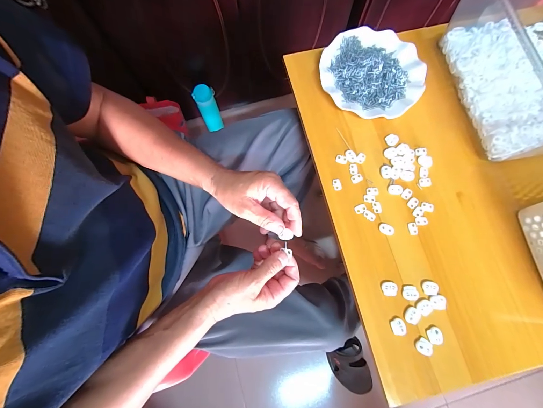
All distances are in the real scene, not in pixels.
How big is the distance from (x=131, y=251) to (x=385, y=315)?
362mm

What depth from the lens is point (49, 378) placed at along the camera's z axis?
0.733 ft

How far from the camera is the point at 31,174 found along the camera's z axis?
0.676 ft

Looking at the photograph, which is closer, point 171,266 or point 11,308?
point 11,308

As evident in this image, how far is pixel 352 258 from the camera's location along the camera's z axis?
0.389 m

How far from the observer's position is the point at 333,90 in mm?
442

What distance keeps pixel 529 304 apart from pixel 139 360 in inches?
21.44

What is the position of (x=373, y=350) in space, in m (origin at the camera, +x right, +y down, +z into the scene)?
(0.143, 0.204, 0.346)

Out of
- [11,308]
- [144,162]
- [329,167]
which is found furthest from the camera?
[329,167]

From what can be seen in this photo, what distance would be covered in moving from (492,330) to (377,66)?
1.487ft

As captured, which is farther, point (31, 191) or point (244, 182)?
point (244, 182)

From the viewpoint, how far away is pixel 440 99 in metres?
0.461

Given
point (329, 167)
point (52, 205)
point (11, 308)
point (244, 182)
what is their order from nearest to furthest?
point (11, 308) → point (52, 205) → point (244, 182) → point (329, 167)

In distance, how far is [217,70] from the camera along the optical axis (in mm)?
779

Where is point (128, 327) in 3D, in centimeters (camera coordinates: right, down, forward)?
(-18.5, 15.9, 31.8)

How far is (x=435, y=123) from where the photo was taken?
445mm

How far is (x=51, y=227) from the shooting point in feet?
0.730

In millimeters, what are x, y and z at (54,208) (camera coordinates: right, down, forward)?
(-198, 4, 225)

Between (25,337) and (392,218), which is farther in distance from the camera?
(392,218)

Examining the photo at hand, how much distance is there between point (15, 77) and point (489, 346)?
0.620 metres

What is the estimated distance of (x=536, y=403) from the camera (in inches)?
33.85

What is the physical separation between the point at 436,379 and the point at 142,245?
1.446ft

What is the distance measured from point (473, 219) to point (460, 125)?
0.171 metres
